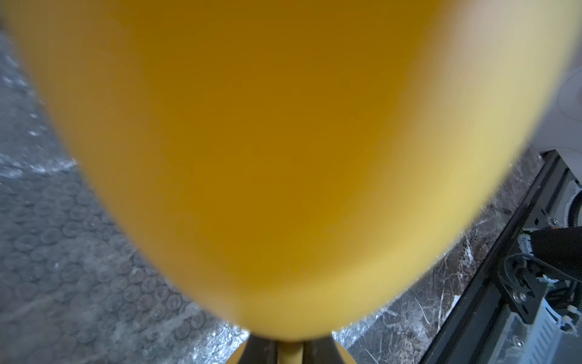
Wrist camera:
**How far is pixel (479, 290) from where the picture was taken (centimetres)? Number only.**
25.5

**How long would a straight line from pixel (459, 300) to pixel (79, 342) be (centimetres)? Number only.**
35.9

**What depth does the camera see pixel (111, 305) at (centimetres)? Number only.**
14.0

